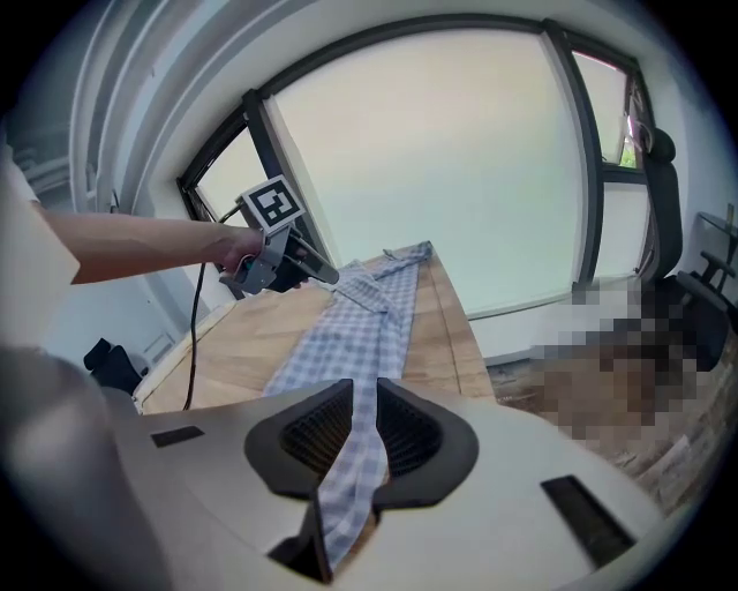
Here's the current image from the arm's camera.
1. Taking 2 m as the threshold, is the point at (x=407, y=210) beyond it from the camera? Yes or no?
No.
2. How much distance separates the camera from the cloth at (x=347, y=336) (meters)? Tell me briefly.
0.276 m from the camera.
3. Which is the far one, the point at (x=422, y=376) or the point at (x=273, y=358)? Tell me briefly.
The point at (x=273, y=358), by depth.
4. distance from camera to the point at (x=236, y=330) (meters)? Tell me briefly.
About 0.508 m from the camera.
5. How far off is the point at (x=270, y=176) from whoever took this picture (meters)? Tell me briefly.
I'd estimate 0.752 m.
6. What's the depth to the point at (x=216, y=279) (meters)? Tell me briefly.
I'd estimate 1.156 m.
